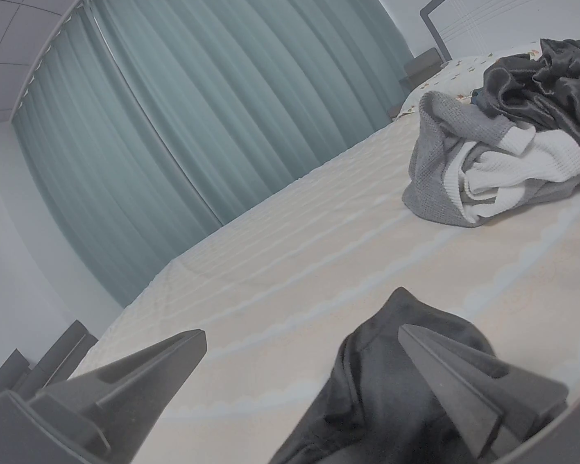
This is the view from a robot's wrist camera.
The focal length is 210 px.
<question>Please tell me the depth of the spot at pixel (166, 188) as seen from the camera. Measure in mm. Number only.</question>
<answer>1371</answer>
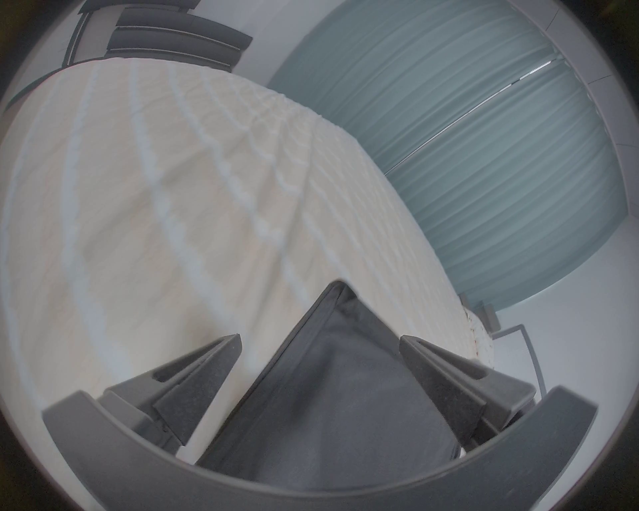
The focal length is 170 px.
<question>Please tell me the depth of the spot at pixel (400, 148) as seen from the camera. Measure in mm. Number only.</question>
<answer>1154</answer>
